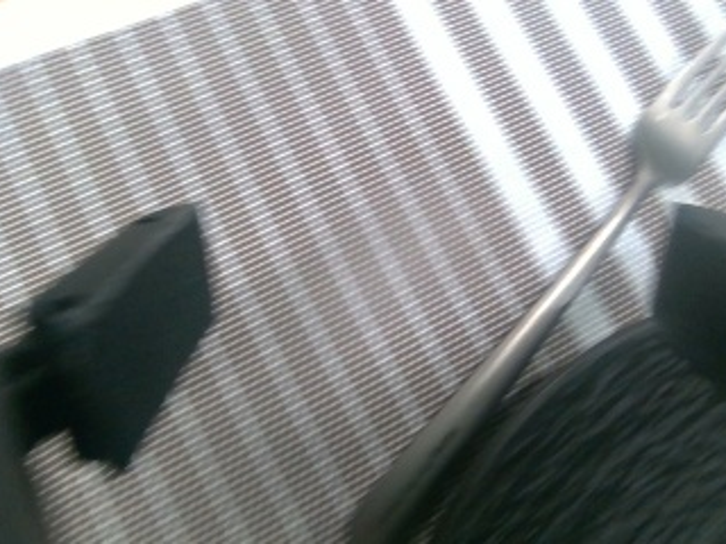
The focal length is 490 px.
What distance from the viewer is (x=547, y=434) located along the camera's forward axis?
107mm

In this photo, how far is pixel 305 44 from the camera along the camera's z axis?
0.14m

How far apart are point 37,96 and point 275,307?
87 millimetres

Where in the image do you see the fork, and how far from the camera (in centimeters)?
(556, 298), 13.3 centimeters

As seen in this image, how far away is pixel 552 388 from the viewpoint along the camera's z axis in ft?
0.35

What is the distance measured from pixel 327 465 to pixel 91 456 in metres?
0.07

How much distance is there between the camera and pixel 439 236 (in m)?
0.14

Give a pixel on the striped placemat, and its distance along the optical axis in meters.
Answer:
(296, 191), 0.137 meters

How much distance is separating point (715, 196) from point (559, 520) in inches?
4.16

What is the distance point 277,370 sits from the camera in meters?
0.13

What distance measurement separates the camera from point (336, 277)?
0.13m

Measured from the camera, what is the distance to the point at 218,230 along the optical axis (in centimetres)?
13.4

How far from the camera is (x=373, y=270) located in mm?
134

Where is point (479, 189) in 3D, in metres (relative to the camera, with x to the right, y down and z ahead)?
(0.033, -0.024, 0.138)

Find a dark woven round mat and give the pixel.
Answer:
(649, 454)

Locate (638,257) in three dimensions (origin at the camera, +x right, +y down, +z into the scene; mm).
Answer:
(80, -4, 136)

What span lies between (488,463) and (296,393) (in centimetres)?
5.1
